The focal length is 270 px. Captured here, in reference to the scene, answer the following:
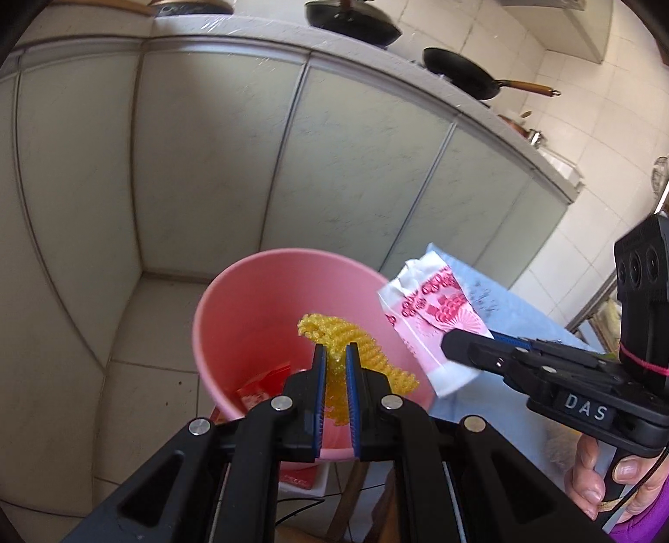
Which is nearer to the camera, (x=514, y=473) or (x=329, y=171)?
(x=514, y=473)

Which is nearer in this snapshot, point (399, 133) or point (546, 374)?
point (546, 374)

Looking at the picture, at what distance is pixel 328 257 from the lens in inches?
12.17

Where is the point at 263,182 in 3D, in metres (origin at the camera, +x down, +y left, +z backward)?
(-0.222, 0.177, -0.624)

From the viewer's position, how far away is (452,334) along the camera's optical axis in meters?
0.149

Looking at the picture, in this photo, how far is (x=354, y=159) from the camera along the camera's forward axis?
622mm

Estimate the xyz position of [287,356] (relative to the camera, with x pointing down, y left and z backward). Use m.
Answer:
(0.134, 0.075, -0.402)

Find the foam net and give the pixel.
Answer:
(334,333)

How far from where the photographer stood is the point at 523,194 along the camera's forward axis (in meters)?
0.758

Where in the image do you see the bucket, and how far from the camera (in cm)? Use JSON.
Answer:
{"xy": [234, 319], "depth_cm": 27.3}

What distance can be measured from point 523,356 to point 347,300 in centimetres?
24.0

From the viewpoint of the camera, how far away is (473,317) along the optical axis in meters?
0.152

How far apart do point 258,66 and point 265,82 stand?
0.044 m

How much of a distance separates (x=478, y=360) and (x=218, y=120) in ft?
2.088

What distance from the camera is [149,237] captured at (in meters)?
0.645

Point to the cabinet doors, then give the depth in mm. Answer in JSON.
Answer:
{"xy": [208, 164], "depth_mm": 559}

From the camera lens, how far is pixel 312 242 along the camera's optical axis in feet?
2.551

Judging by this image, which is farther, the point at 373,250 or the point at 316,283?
the point at 373,250

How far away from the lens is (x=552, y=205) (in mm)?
810

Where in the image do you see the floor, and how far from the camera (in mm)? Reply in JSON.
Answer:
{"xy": [155, 337], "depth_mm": 601}

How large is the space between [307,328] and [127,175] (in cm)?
68.2

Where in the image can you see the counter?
(273, 35)

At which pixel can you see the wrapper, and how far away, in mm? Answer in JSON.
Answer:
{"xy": [429, 319], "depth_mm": 165}
